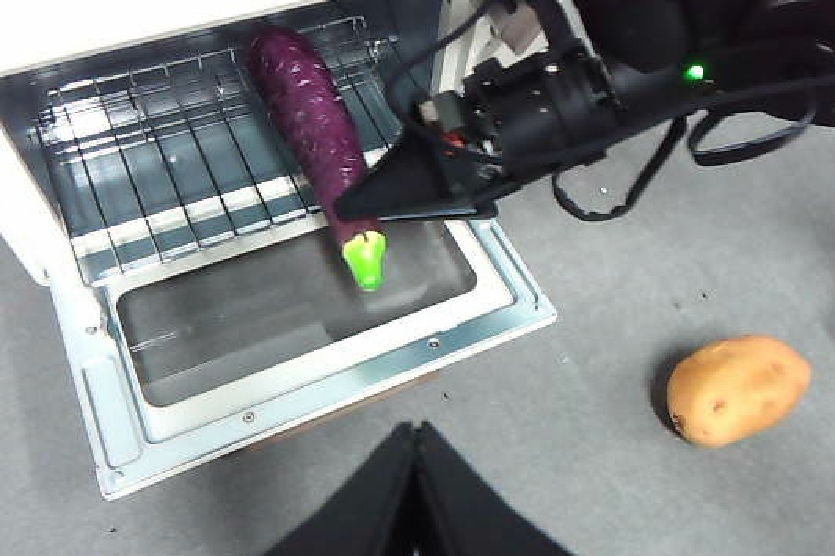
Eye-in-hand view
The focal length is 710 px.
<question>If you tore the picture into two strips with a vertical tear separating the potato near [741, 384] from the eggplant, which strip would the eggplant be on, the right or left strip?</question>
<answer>left</answer>
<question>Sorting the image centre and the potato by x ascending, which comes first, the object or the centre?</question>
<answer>the centre</answer>
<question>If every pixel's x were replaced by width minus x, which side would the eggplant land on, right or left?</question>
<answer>right</answer>
